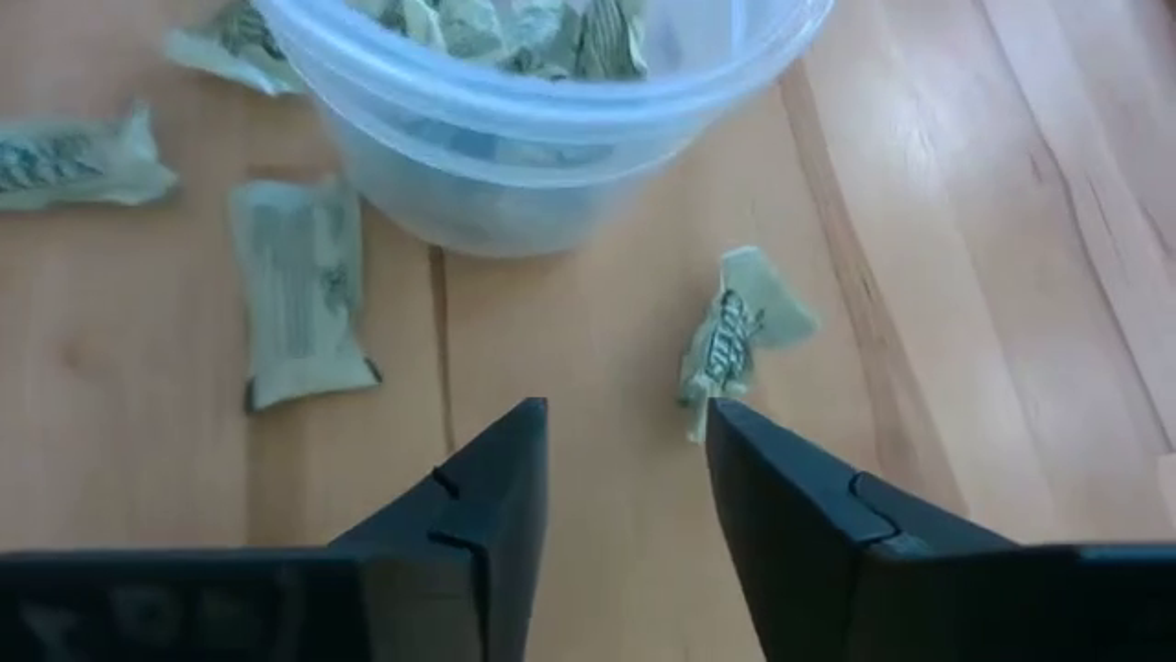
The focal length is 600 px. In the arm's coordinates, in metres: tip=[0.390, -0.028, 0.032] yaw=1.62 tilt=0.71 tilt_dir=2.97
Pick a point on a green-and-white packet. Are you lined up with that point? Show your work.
Green-and-white packet: at (70, 159)
Going straight down, the gripper lands at: (594, 459)
Offset right in the picture ≈ -0.125 m
Offset up in the picture ≈ 0.062 m
Picture right, in the arm's axes = (cos(yaw), sin(yaw)) = (cos(1.62), sin(1.62)) = (-0.049, 0.999)
Picture up, in the arm's axes = (-sin(yaw), cos(yaw)) = (-0.999, -0.049)
Move = offset right × picture right + offset up × picture up = -0.125 × (-0.049, 0.999) + 0.062 × (-0.999, -0.049) = (-0.056, -0.128) m
Target = tip + move = (0.390, -0.028) + (-0.056, -0.128) = (0.334, -0.156) m
Distance to move = √((-0.056)² + (-0.128)²) = 0.140 m
Lined up (within 0.02 m)? 0.140 ≥ 0.02, so no
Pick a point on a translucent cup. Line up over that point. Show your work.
Translucent cup: at (500, 157)
Going straight down, the gripper lands at: (594, 459)
Offset right in the picture ≈ -0.029 m
Offset up in the picture ≈ 0.036 m
Picture right, in the arm's axes = (cos(yaw), sin(yaw)) = (cos(1.62), sin(1.62)) = (-0.049, 0.999)
Picture up, in the arm's axes = (-sin(yaw), cos(yaw)) = (-0.999, -0.049)
Move = offset right × picture right + offset up × picture up = -0.029 × (-0.049, 0.999) + 0.036 × (-0.999, -0.049) = (-0.035, -0.031) m
Target = tip + move = (0.390, -0.028) + (-0.035, -0.031) = (0.355, -0.059) m
Distance to move = √((-0.035)² + (-0.031)²) = 0.047 m
Lined up before the move (within 0.02 m)? 0.047 ≥ 0.02, so no
